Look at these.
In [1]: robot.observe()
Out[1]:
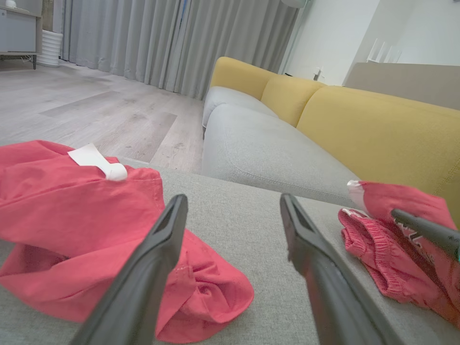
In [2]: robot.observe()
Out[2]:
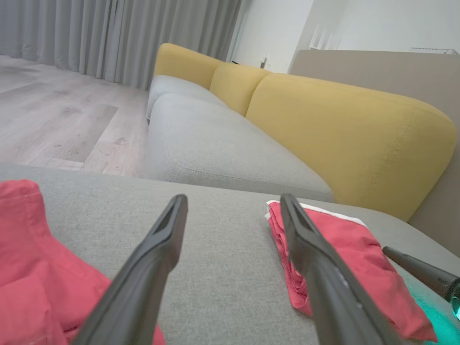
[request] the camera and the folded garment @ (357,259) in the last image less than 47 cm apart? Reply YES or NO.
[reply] YES
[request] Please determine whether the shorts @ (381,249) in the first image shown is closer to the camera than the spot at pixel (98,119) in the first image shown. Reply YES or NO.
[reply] YES
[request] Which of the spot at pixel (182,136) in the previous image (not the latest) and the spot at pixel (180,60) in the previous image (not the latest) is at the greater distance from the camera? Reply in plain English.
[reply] The spot at pixel (180,60) in the previous image (not the latest) is further.
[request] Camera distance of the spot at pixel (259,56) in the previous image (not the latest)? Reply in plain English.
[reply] The spot at pixel (259,56) in the previous image (not the latest) sits about 338 cm away.
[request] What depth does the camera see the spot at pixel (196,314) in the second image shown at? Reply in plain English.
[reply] Close to 18 cm.
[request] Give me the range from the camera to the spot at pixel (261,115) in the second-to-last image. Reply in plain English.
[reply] 140 cm or so.
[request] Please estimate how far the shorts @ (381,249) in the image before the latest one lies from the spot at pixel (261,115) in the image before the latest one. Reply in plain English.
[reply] approx 120 cm
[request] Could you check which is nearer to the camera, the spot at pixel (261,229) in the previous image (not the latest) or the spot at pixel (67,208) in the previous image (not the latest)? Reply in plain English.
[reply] The closer one is the spot at pixel (67,208) in the previous image (not the latest).
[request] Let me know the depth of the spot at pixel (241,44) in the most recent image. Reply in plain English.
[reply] Looks like 285 cm.
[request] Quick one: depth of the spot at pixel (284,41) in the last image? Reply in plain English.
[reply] 194 cm from the camera.
